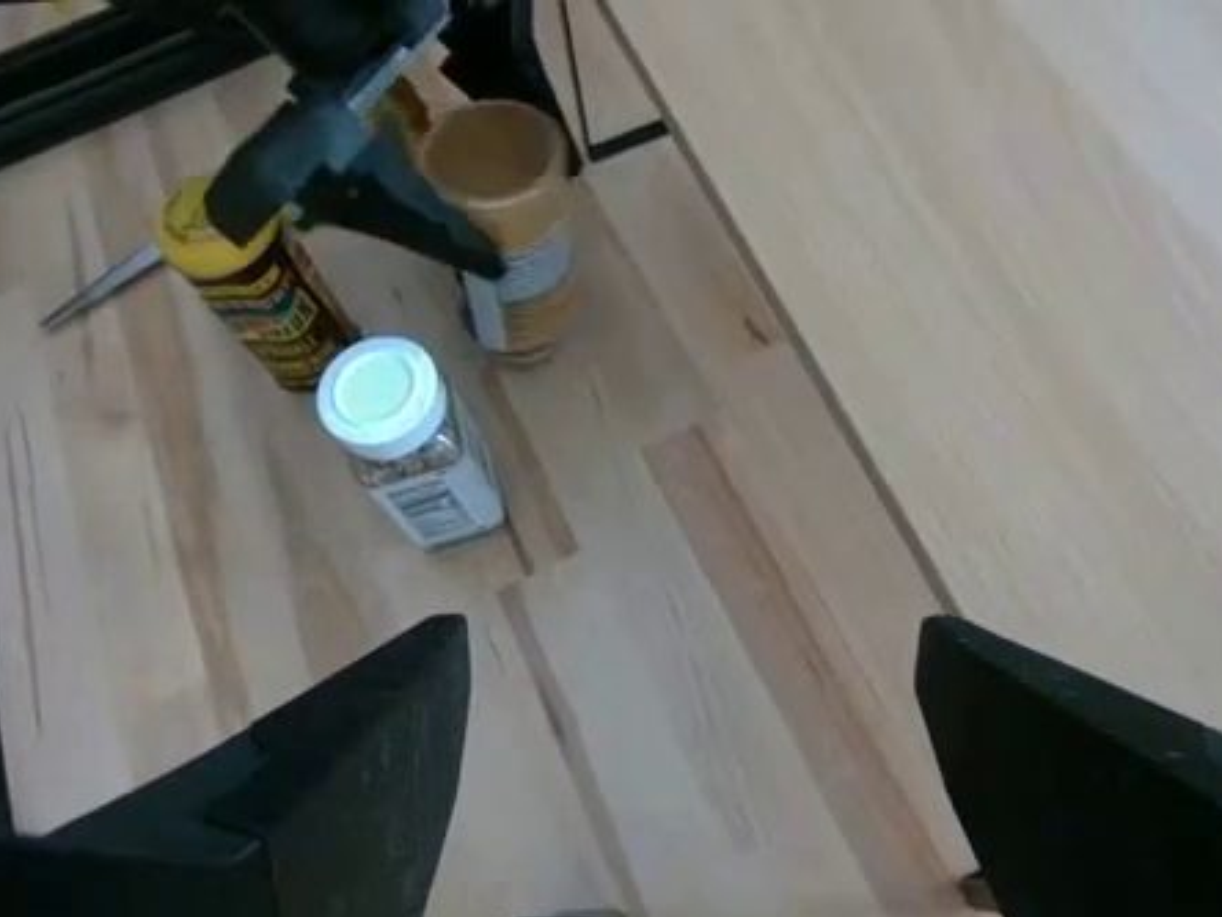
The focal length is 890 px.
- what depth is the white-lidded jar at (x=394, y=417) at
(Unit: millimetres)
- around 313 millimetres
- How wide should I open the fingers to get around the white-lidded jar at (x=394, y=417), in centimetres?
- around 4.7 centimetres
